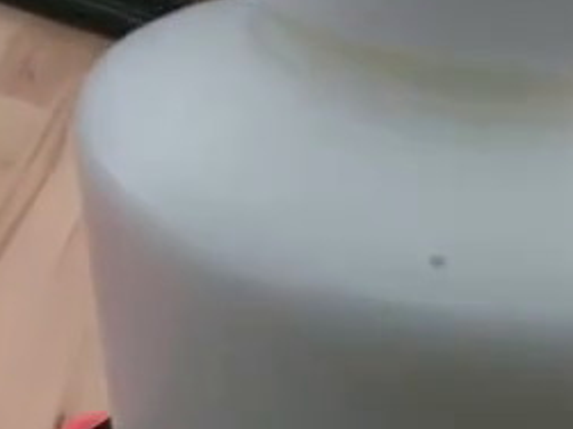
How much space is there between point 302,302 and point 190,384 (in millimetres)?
12

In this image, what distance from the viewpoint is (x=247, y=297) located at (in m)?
0.041

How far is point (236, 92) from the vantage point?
0.049 meters

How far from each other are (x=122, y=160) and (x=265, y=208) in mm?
11

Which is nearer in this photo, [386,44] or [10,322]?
[386,44]

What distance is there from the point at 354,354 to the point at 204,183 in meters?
0.013

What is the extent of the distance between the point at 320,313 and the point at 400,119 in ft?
0.043

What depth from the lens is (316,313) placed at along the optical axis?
40 millimetres

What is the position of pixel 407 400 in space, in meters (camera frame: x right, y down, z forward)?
(0.007, 0.011, 0.041)

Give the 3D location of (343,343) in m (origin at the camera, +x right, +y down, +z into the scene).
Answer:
(0.003, 0.007, 0.040)

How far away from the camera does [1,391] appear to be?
11.57 inches

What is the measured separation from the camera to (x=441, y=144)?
0.044 metres

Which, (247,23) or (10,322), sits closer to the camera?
(247,23)

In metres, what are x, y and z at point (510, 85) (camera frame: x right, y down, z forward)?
(0.013, -0.007, 0.044)

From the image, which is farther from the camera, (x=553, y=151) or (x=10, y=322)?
(x=10, y=322)

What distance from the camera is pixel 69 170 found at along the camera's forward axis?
41.9cm

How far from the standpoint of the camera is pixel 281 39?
51mm

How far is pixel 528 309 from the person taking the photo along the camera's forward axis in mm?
39

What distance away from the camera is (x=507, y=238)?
4.0 centimetres
